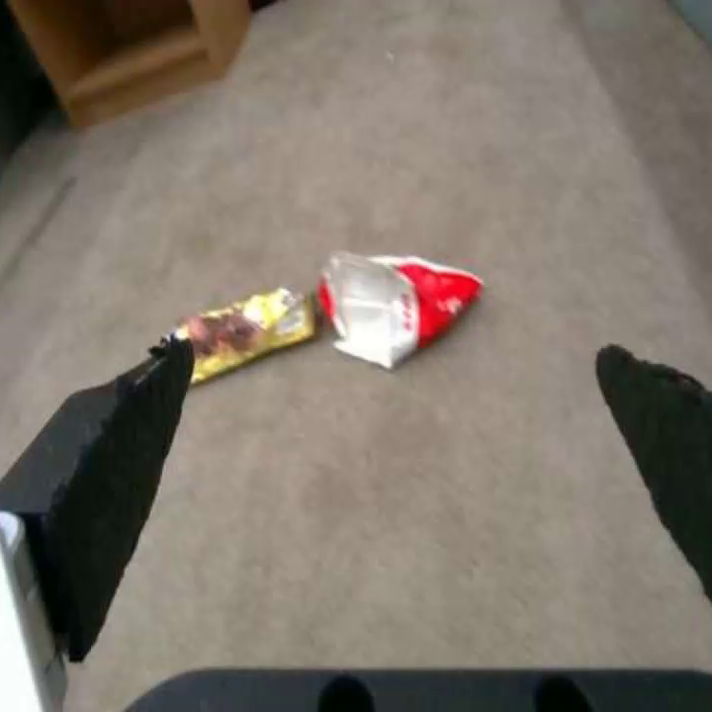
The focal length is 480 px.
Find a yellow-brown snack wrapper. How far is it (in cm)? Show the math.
Location: (234, 334)
Edges: (234, 303), (256, 357)
Span in the image = √((256 - 234)² + (357 - 303)²) = 58 px
Actual span ≈ 6.5 cm
Depth = focal length × actual span / span in the image = 480 × 6.5 / 58 = 53.8 cm
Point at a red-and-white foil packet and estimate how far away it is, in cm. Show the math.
Location: (390, 305)
Edges: (319, 287), (448, 326)
Span in the image = √((448 - 319)² + (326 - 287)²) = 135 px
Actual span ≈ 13.6 cm
Depth = focal length × actual span / span in the image = 480 × 13.6 / 135 = 48.4 cm
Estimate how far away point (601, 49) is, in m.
0.671
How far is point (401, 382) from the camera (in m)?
0.452
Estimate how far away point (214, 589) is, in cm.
39.0
